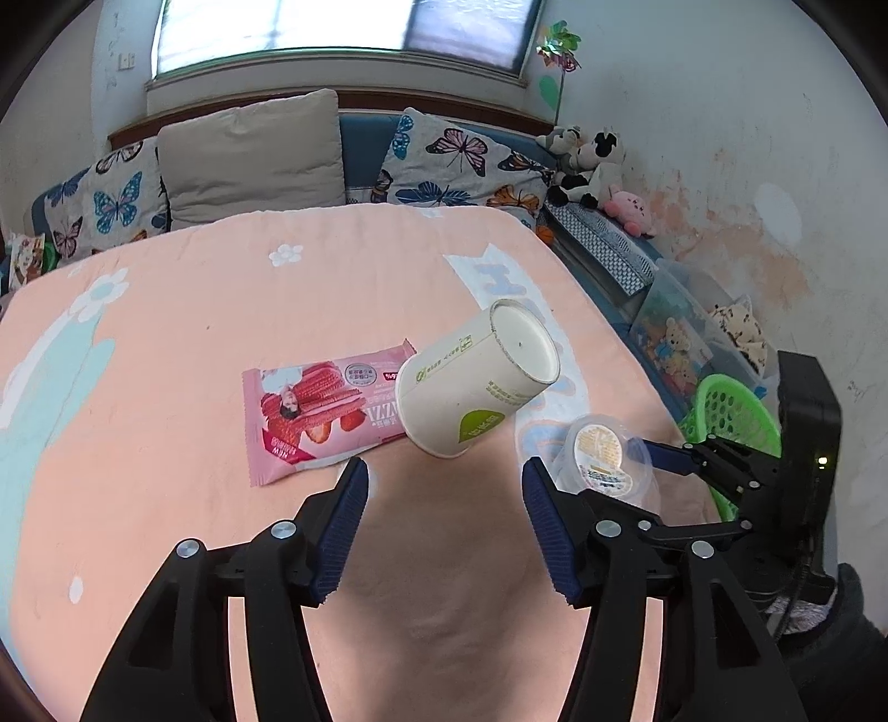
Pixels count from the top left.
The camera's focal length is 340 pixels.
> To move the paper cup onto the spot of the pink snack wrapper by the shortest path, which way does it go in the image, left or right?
left
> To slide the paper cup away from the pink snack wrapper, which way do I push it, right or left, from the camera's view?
right
